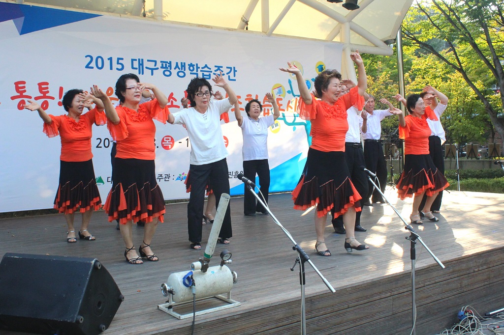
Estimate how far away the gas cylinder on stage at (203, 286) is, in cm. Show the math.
Edges: (164, 286), (234, 274)
True size across the line of sight: about 39.1 cm
Size in pixels = sqrt((234 - 164)^2 + (286 - 274)^2) = 71 px
Focal length: about 440 px
Distance from the camera = focal length * true size / size in pixels = 440 * 39.1 / 71 = 242.3 cm
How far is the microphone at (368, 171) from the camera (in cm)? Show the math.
Edges: (360, 167), (376, 177)
True size across the line of sight: about 16.8 cm
Size in pixels = sqrt((376 - 360)^2 + (177 - 167)^2) = 19 px
Distance from the camera = focal length * true size / size in pixels = 440 * 16.8 / 19 = 389.1 cm
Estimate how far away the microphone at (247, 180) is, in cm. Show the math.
Edges: (237, 175), (255, 187)
True size across the line of sight: about 13.3 cm
Size in pixels = sqrt((255 - 237)^2 + (187 - 175)^2) = 22 px
Distance from the camera = focal length * true size / size in pixels = 440 * 13.3 / 22 = 266.0 cm
